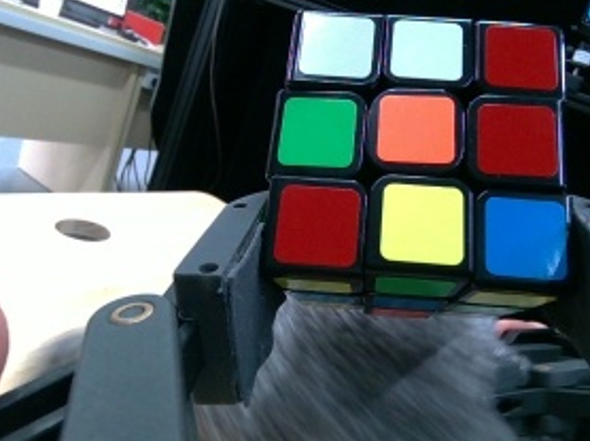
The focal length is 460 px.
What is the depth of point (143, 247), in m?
0.468
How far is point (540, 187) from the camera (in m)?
0.084
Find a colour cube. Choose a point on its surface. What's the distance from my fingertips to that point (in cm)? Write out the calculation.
Where the fingertips would meet: pixel (403, 226), depth ≈ 11.2 cm
Colour cube: pixel (417, 221), depth ≈ 8.2 cm
Ahead = object depth − fingertip depth = 8.2 − 11.2 = -3.0 cm
Right of the fingertips ≈ 0.0 cm
Down from the fingertips ≈ -0.1 cm
Total distance = √(ahead² + right² + down²) = √((-3.0)² + 0.0² + (-0.1)²) = 3.0 cm
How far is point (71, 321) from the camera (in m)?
0.324
